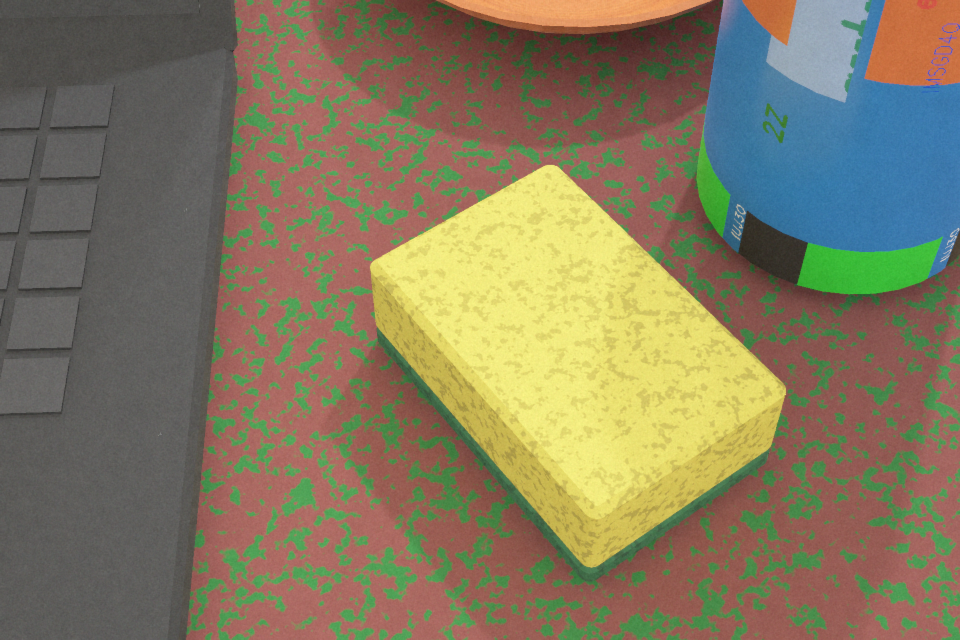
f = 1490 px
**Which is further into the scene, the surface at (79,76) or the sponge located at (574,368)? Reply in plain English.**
Of the pair the surface at (79,76) and the sponge located at (574,368), the one farther out is the surface at (79,76).

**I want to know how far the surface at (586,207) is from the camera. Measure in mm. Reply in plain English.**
Seen from the camera, the surface at (586,207) lies at a depth of 370 millimetres.

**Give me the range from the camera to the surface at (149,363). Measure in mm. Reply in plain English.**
In this image, the depth of the surface at (149,363) is roughly 367 millimetres.

